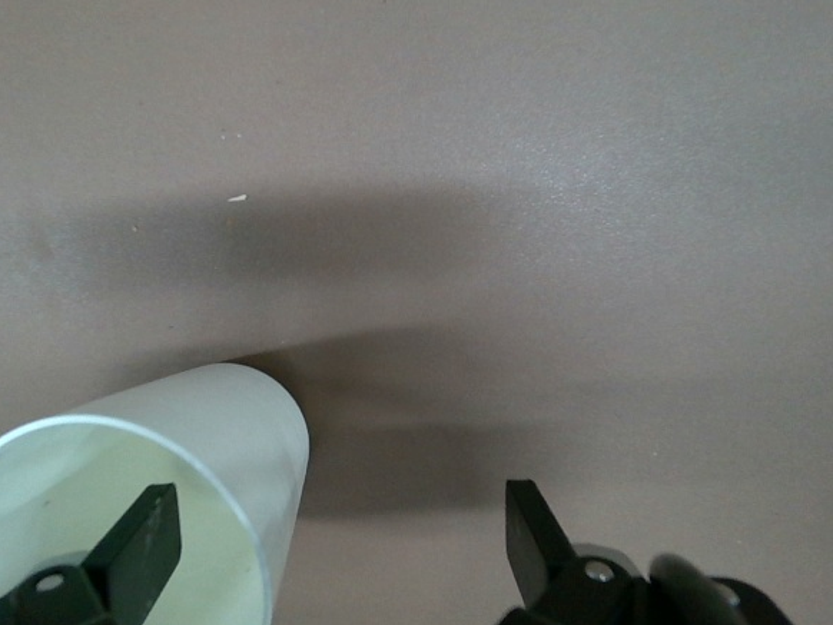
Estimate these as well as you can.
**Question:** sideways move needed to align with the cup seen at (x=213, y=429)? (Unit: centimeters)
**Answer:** Estimate: 2.8 centimeters to the left.

